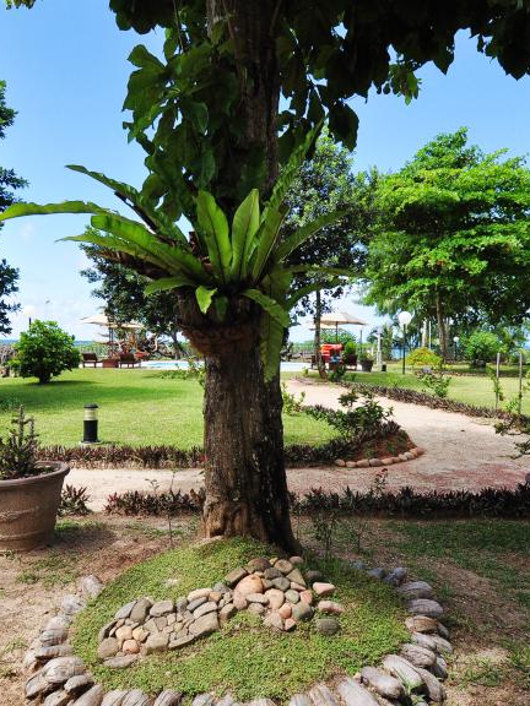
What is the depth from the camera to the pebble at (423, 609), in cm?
264.1
